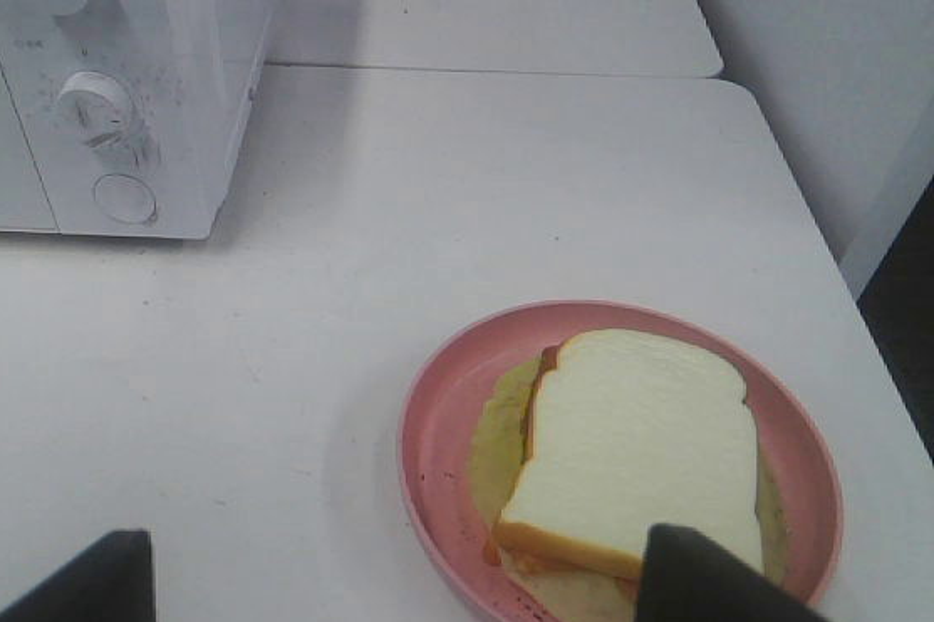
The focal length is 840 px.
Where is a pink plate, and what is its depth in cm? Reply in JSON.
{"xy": [451, 389], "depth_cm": 44.0}
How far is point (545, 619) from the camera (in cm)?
36.7
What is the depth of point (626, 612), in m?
0.356
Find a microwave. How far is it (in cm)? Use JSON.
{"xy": [22, 116], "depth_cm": 45.9}
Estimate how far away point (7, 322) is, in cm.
49.0
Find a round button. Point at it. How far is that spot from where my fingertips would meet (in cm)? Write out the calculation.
Where the fingertips would meet: pixel (398, 587), depth ~ 12.0 cm
Round button: pixel (123, 196), depth ~ 49.6 cm
Forward = object depth - fingertip depth = 49.6 - 12.0 = 37.6 cm
Right of the fingertips ~ -16.2 cm
Down from the fingertips ~ -13.3 cm
Total distance = sqrt(forward**2 + right**2 + down**2) = sqrt(37.6**2 + (-16.2)**2 + (-13.3)**2) = 43.0 cm
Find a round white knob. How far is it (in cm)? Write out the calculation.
Pixel: (93, 101)
Opposite edges: (75, 129), (122, 86)
Span in the image = sqrt((122 - 75)**2 + (129 - 86)**2) = 64 px
Actual span ~ 3.4 cm
Depth = focal length * actual span / span in the image = 840 * 3.4 / 64 = 44.6 cm
